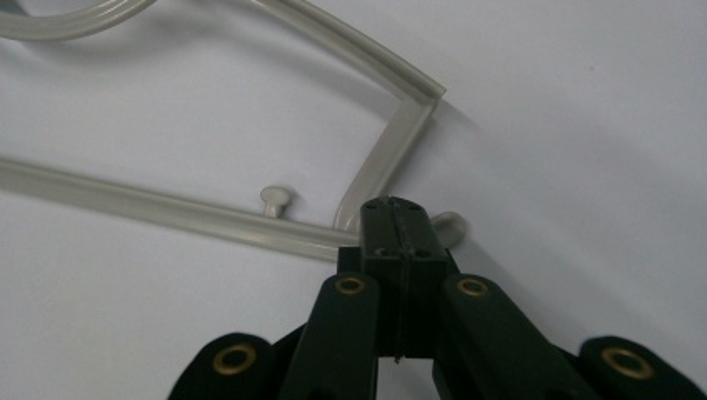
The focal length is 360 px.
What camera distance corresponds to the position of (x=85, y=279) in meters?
0.122

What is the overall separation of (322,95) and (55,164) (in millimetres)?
105

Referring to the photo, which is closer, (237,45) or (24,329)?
(24,329)

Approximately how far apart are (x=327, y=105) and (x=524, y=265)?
86mm

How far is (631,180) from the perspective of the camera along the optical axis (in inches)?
4.54

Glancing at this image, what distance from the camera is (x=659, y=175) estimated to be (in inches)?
4.53

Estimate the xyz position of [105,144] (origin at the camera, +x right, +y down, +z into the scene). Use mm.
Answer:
(-94, -22, 138)

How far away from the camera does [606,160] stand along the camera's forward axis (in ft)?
0.388

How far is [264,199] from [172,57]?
7.7cm

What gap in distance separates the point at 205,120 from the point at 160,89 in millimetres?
26

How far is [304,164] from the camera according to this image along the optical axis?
0.419 ft

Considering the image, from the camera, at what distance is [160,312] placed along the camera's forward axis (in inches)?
4.56

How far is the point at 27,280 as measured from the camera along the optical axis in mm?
123

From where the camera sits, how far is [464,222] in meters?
0.116

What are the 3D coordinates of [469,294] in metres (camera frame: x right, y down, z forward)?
(0.022, 0.018, 0.069)

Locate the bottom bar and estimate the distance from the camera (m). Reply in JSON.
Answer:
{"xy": [167, 207], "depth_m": 0.126}

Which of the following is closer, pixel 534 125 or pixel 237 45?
pixel 534 125
